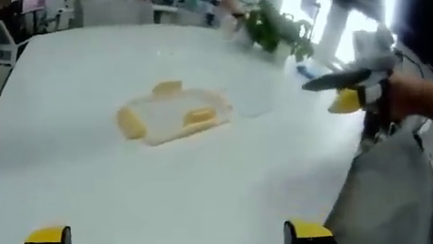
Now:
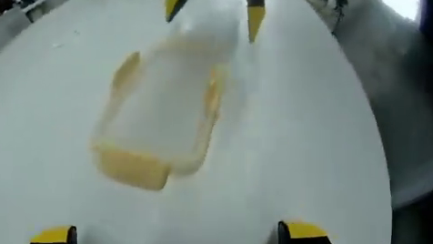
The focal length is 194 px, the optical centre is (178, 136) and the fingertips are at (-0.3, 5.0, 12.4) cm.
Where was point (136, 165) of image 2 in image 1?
[130, 122]
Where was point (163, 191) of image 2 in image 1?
[130, 139]
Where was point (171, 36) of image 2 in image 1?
[215, 90]
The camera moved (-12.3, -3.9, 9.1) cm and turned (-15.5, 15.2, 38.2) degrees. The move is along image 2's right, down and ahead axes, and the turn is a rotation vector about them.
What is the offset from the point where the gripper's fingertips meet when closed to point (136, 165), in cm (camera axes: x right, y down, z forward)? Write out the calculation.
Same point in image 1: (130, 122)
Lens distortion: small
Without the rotation = (130, 122) rotated by (15.5, -15.2, -38.2) degrees = (54, 123)
Parallax in x = 54 - 136 = -82 px
Pixels from centre = 54 - 178 = -124 px
Depth = (focal length · move right - pixels from centre · move ahead) / parallax = (194 · (-12.3) - (-124) · 9.1) / (-82) = (-2386.2 - (-1128.4)) / (-82) = -1257.8 / (-82) = 15.3 cm
Right of the camera = (x - centre x) · depth / focal length = (136 - 178) · 15.3 / 194 = -3.3 cm
Down from the camera = (y - centre y) · depth / focal length = (165 - 136) · 15.3 / 194 = 2.3 cm
Offset = (right, down, depth) - fingertips = (-3.3, 2.3, 15.3) - (-0.3, 5.0, 12.4) = (-3.0, -2.7, 2.9) cm
Would the fingertips close on that exact spot? no
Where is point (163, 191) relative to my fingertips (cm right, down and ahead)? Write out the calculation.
Same point in image 1: (130, 139)
Lens distortion: small
Without the rotation = (130, 139) rotated by (15.5, -15.2, -38.2) degrees = (69, 138)
Parallax in x = 69 - 163 = -94 px
Pixels from centre = 69 - 178 = -109 px
Depth = (focal length · move right - pixels from centre · move ahead) / parallax = (194 · (-12.3) - (-109) · 9.1) / (-94) = (-2386.2 - (-991.9)) / (-94) = -1394.3 / (-94) = 14.8 cm
Right of the camera ≈ -1.2 cm
Down from the camera ≈ 4.4 cm
Offset = (right, down, depth) - fingertips = (-1.2, 4.4, 14.8) - (-0.3, 5.0, 12.4) = (-0.9, -0.6, 2.4) cm
Would the fingertips close on that exact spot? no
